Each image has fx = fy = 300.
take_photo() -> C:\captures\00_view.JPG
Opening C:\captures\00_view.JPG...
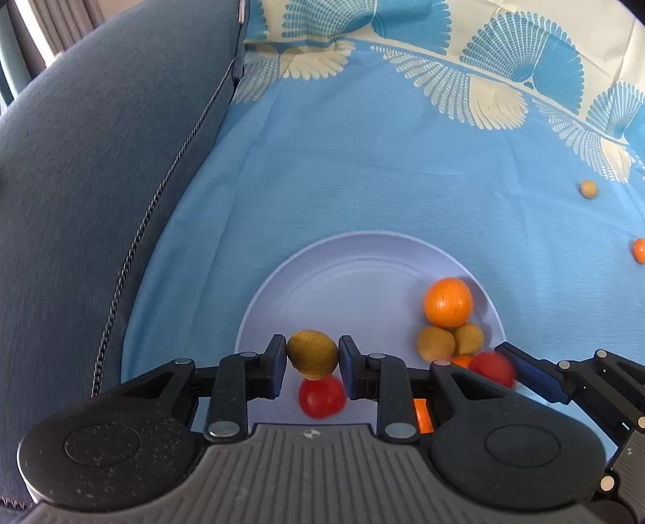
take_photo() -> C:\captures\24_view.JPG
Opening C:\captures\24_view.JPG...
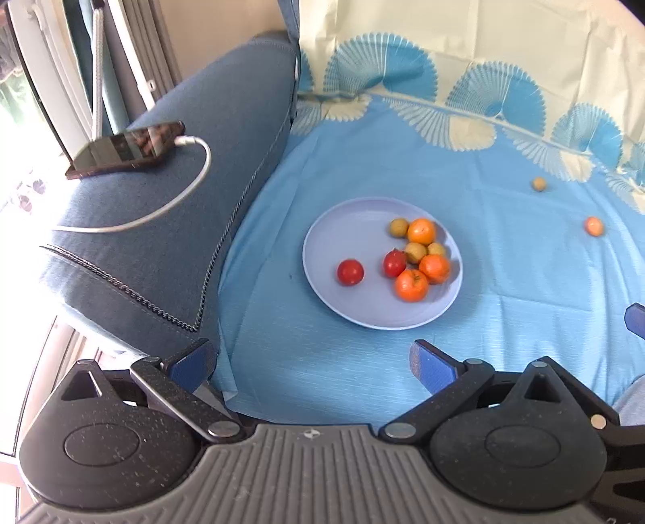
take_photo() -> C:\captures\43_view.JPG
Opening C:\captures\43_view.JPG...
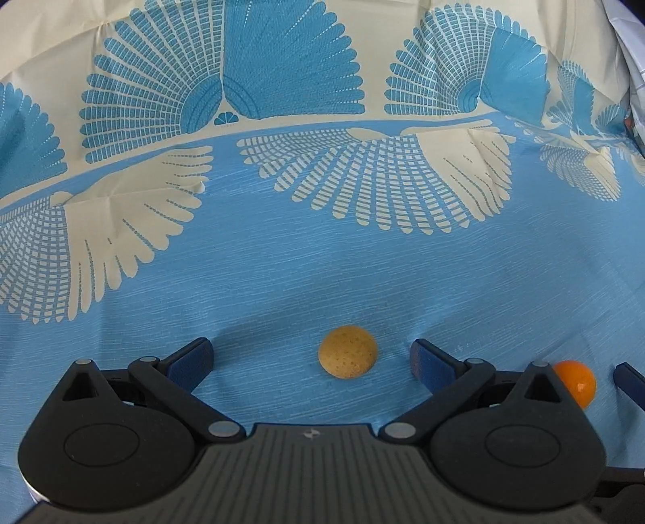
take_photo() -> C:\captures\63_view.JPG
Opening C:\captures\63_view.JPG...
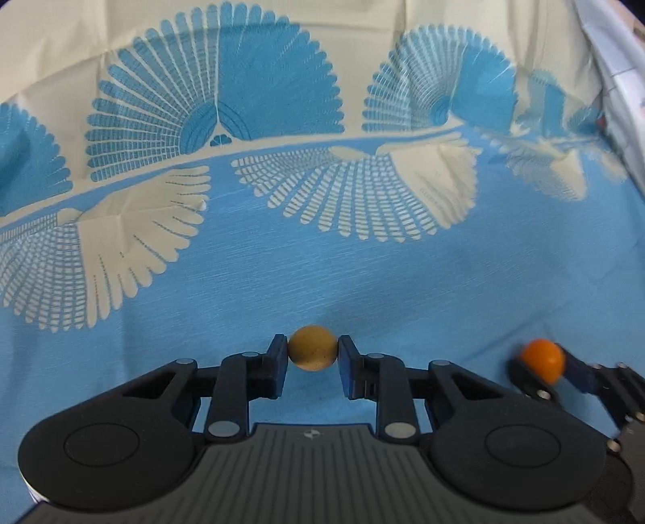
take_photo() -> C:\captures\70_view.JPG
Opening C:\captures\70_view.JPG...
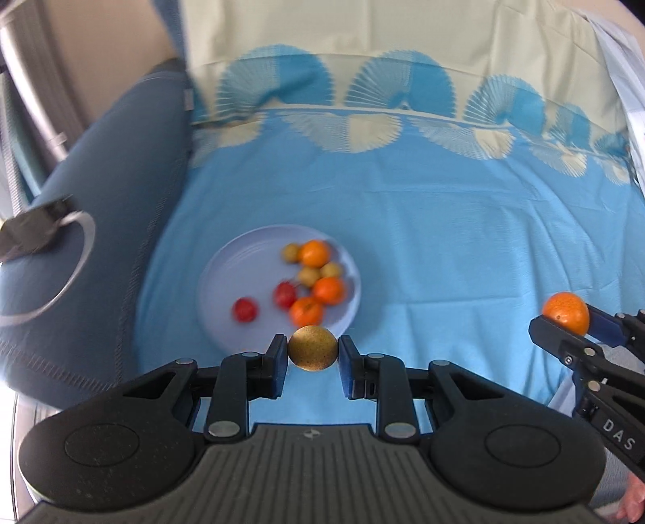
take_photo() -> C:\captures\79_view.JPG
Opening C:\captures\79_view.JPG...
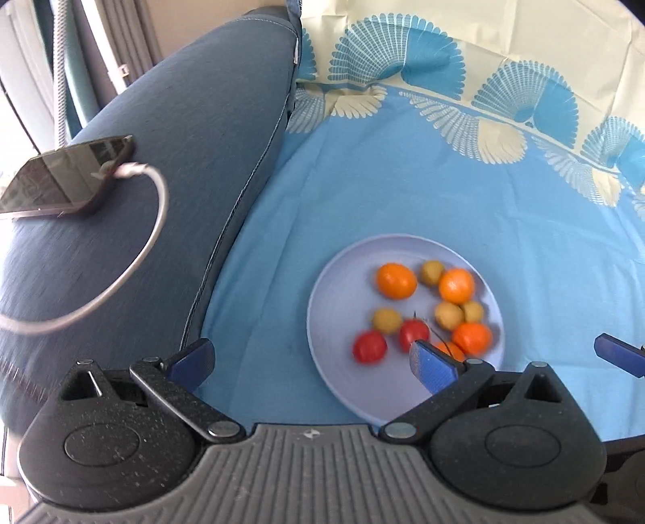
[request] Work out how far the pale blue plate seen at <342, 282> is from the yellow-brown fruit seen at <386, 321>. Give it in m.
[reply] 0.058
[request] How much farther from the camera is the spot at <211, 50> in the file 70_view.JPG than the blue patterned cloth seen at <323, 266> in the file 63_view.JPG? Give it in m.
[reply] 0.255
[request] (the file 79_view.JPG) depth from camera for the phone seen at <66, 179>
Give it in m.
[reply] 0.161
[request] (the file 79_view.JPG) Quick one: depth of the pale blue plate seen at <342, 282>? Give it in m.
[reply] 0.292
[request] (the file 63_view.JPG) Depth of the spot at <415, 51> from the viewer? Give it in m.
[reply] 0.269
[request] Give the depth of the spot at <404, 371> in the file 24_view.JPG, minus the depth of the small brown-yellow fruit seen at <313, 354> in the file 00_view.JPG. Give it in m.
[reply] 0.167
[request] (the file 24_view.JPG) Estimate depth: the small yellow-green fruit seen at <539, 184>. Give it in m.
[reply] 0.431
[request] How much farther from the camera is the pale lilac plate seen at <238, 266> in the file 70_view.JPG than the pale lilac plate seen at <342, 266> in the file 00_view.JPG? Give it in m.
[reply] 0.166
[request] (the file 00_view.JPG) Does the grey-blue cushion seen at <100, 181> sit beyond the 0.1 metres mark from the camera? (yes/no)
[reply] yes
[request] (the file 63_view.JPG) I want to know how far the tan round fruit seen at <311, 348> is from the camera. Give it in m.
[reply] 0.135
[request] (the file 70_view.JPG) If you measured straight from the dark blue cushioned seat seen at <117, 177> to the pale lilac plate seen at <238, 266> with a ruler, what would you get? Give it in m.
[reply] 0.220
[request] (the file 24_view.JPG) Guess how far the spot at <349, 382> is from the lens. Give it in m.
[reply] 0.293
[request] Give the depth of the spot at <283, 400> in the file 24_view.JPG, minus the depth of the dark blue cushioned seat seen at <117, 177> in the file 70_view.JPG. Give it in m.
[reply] -0.053
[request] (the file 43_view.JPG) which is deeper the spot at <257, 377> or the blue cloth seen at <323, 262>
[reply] blue cloth seen at <323, 262>
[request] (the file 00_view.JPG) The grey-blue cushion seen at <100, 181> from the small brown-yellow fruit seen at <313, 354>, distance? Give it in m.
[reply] 0.180
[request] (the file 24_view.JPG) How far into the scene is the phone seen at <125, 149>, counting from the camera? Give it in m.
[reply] 0.268
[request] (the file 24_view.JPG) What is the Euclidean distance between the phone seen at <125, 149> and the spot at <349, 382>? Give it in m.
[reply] 0.354
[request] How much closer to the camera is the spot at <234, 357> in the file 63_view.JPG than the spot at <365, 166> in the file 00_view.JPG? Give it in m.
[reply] 0.186
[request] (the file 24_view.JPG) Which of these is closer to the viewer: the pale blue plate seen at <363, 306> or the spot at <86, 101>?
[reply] pale blue plate seen at <363, 306>
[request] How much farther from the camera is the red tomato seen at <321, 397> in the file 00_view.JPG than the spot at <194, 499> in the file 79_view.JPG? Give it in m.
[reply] 0.137
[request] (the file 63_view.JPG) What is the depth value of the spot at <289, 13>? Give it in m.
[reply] 0.210
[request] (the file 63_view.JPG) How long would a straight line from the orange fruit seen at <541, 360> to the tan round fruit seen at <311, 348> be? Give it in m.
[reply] 0.157
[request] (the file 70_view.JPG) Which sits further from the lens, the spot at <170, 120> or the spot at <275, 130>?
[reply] spot at <275, 130>
